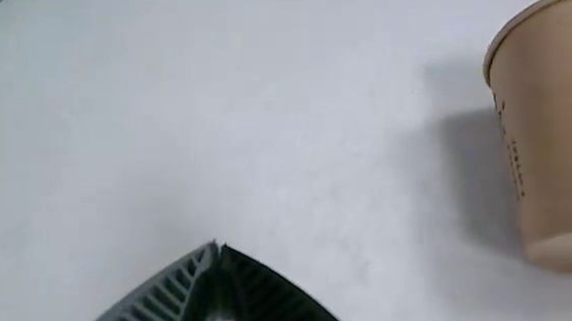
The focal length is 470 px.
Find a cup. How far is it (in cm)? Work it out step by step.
Pixel: (527, 66)
Opposite edges: (527, 8), (527, 256)
Span in pixels = 256 − 8 = 248 px
Physical span ≈ 8.3 cm
Depth = focal length × physical span / span in pixels = 470 × 8.3 / 248 = 15.7 cm
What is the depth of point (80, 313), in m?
0.196
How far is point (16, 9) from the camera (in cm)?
31.6
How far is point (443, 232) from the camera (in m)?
0.179
